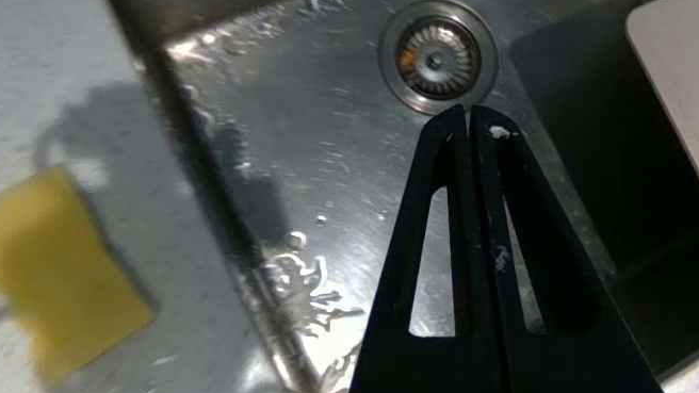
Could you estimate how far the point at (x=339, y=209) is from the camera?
25.1in.
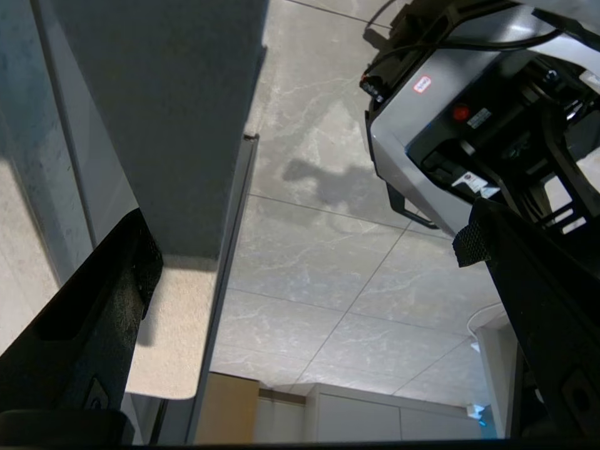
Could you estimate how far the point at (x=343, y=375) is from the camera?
88.0in.
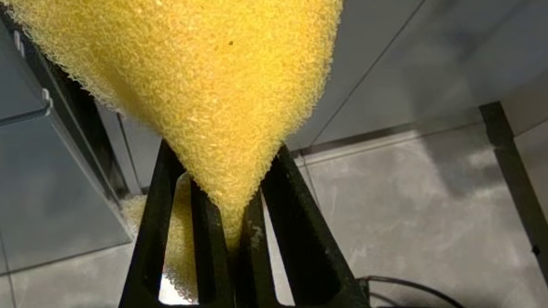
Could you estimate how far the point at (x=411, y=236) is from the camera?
44.8in.
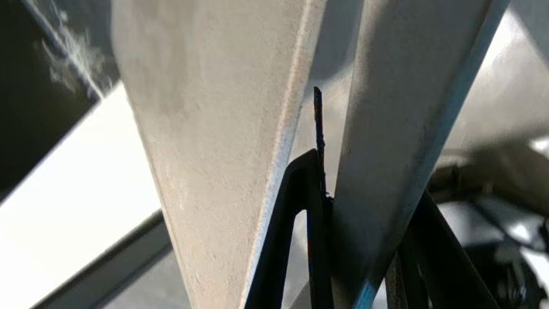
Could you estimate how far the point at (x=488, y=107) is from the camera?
39.6in.
